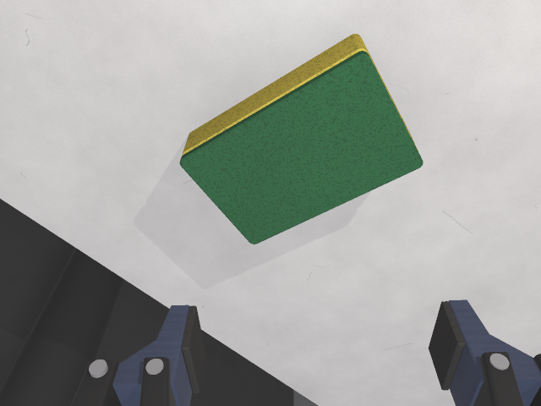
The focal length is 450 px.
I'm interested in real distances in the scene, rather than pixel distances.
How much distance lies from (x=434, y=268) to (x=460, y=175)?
0.081 metres

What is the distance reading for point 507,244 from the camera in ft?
1.011

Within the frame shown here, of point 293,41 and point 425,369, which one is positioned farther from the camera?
point 425,369

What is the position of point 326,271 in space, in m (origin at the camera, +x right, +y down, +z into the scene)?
(0.041, 0.050, 0.328)

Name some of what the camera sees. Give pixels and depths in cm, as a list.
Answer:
- sponge (303, 144): 22.7 cm

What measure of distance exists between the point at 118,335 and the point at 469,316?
678mm

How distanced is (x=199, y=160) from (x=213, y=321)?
17.8 cm

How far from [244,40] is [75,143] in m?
0.119

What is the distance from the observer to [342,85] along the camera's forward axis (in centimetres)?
20.7

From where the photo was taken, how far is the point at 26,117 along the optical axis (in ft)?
0.842

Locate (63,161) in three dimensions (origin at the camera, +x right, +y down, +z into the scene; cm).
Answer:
(-12.6, -2.6, 27.4)

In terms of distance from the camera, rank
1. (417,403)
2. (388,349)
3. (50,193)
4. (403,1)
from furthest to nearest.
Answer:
(417,403) > (388,349) > (50,193) > (403,1)

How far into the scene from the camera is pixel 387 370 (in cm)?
40.4

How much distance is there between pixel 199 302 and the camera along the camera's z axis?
1.154 ft

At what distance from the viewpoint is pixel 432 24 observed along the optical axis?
0.725 feet

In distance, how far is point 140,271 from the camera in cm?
33.2

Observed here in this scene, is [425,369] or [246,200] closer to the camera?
[246,200]

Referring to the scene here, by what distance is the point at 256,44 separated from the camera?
0.750 feet
